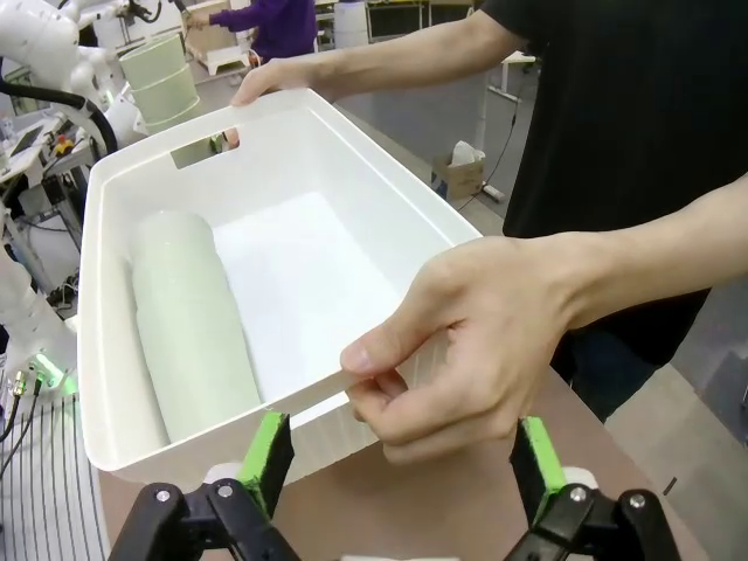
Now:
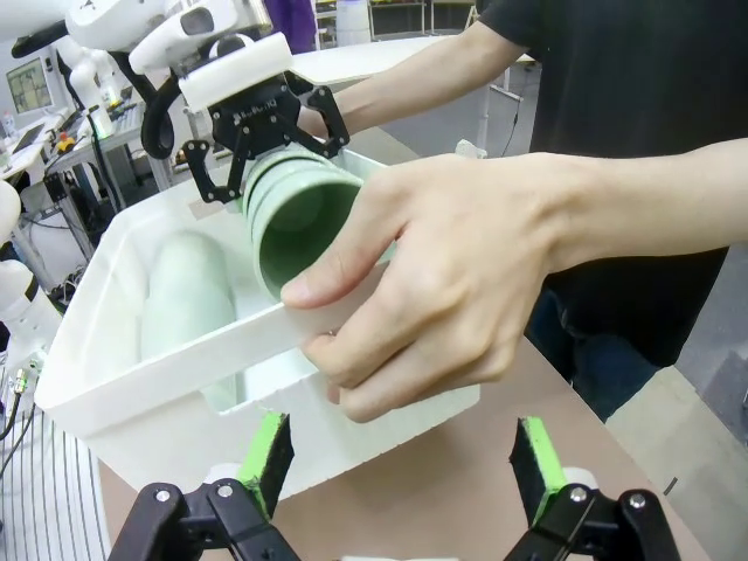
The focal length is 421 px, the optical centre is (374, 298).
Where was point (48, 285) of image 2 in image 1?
[47, 288]
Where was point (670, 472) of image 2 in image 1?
[669, 472]
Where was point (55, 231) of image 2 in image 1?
[54, 234]
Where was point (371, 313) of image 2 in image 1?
moved
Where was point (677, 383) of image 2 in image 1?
[676, 383]
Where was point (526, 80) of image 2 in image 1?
[524, 81]
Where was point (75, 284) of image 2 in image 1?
[74, 287]
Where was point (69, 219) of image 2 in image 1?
[67, 221]
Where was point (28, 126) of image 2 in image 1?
[27, 129]
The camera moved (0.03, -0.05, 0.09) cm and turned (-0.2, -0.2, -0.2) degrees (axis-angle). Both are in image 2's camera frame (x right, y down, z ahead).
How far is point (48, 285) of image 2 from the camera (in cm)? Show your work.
In image 1: (47, 288)
Lens distortion: too large to triangulate
Estimated depth ≈ 201.1 cm
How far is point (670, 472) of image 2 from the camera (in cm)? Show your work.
In image 1: (669, 472)
Lens distortion: too large to triangulate
Estimated depth ≈ 119.6 cm
